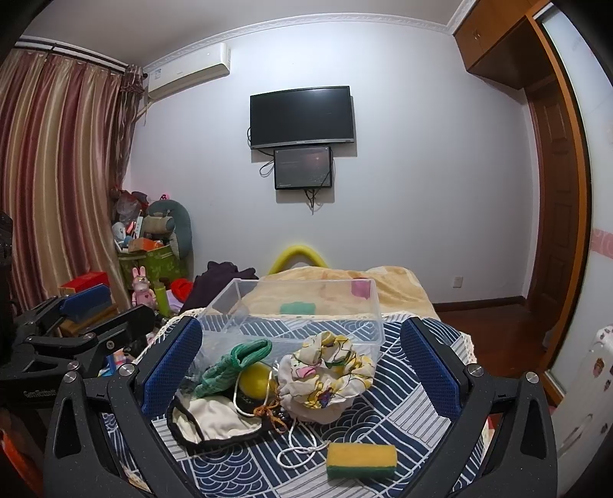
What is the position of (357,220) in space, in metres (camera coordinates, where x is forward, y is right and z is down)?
(1.621, 0.406, -0.243)

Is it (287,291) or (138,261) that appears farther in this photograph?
(138,261)

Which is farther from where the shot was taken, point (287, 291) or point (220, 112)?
point (220, 112)

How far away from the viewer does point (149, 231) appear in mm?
1681

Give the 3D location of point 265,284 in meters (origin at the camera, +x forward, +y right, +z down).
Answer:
(0.423, -0.061, 0.053)

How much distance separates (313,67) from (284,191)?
3.326 feet

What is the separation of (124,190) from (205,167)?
816mm

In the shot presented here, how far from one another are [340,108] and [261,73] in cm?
70.8

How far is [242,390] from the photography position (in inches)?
9.60

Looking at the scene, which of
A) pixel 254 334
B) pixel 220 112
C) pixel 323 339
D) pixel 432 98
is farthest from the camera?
pixel 220 112

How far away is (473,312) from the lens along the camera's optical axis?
1.57m

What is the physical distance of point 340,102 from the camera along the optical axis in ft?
4.51

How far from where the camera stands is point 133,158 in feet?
5.80

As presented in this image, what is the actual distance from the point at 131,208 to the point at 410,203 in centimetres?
223.7

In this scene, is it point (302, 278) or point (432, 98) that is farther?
point (432, 98)

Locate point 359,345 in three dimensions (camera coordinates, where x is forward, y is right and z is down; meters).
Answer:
(0.246, 0.067, 0.101)

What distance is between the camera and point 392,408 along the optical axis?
0.22 meters

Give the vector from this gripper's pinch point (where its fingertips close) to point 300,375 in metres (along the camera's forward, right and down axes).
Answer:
(0.079, 0.000, 0.080)

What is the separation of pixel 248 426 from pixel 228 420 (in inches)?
0.96

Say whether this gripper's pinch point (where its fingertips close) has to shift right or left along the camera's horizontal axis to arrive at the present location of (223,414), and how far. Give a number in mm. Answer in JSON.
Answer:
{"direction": "left", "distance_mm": 88}

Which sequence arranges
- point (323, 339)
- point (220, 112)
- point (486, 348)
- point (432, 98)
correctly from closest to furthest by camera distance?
point (323, 339), point (486, 348), point (432, 98), point (220, 112)

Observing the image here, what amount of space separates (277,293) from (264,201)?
1.36 m

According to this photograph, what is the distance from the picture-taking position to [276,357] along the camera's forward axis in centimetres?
26.5

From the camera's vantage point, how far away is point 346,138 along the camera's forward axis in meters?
1.44

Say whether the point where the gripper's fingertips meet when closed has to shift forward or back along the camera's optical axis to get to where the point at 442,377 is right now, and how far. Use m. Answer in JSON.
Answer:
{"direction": "back", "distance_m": 0.061}

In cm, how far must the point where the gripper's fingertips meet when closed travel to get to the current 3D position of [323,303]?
28.9

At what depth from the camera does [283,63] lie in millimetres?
1392
